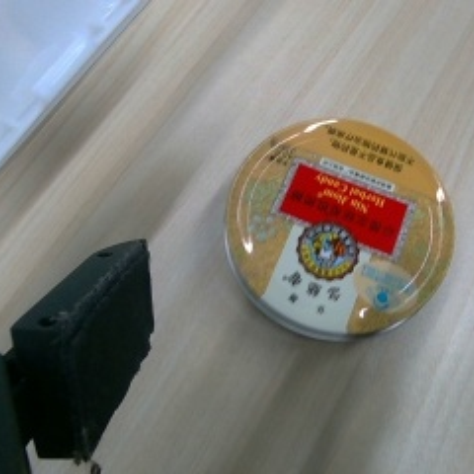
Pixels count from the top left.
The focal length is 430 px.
Edge to edge, the round candy tin spans 6.9 centimeters.
As far as I can tell, the round candy tin is 13.0 centimeters from the camera.
